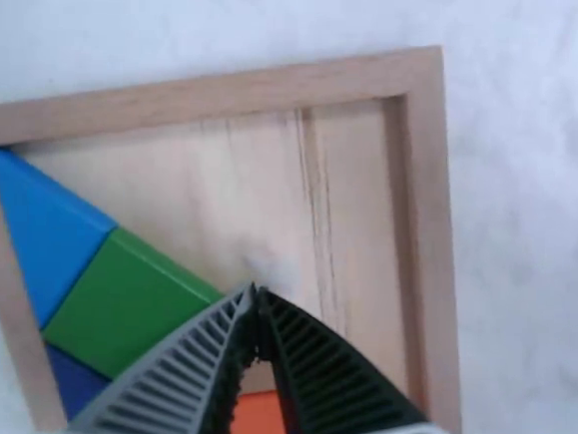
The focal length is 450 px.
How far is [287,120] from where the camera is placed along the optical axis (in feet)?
0.344

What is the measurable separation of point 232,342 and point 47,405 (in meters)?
0.057

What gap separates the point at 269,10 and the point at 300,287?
66 millimetres

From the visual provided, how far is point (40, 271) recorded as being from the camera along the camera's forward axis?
0.108 m

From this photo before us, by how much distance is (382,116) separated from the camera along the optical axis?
10.6 cm

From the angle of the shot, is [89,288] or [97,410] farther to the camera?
[89,288]

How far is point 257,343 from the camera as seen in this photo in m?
0.120

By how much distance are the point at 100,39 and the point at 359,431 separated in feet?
0.322

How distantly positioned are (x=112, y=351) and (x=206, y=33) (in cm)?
8.1

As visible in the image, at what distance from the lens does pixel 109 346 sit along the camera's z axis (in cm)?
11.4

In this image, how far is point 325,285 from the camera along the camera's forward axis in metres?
0.117

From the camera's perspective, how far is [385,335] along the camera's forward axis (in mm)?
122

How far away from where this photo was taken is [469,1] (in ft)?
0.334

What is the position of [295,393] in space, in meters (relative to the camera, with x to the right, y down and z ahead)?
(0.001, 0.036, 0.092)

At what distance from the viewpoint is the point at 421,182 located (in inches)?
4.35

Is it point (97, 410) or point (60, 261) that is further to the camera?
point (60, 261)

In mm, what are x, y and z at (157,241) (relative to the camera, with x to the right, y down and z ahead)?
(-33, 6, 111)

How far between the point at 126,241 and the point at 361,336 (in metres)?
0.065

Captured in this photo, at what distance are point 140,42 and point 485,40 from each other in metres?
0.077

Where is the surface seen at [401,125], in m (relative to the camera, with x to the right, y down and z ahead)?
(0.026, -0.021, 0.106)
